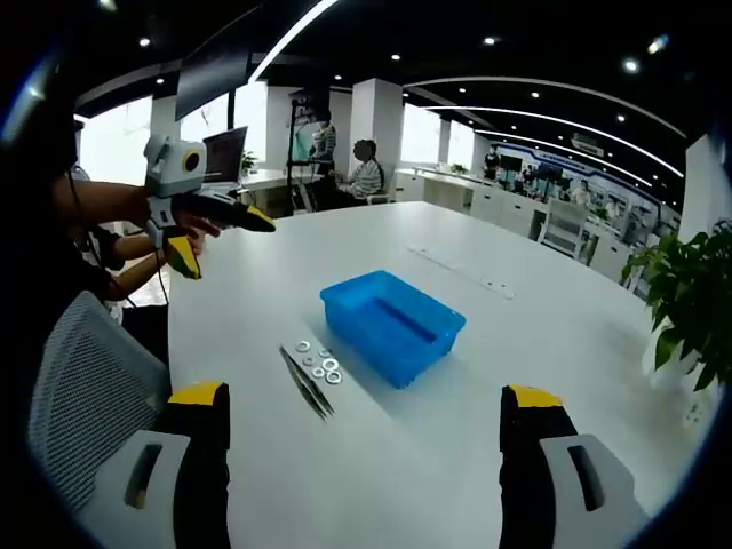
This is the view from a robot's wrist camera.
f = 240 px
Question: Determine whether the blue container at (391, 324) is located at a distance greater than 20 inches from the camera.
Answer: no

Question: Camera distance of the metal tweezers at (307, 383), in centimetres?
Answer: 25.4

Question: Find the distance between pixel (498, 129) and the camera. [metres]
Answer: 4.838

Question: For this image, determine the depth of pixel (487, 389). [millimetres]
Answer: 252

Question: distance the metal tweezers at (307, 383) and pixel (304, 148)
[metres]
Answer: 1.997

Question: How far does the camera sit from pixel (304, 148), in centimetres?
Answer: 176.5

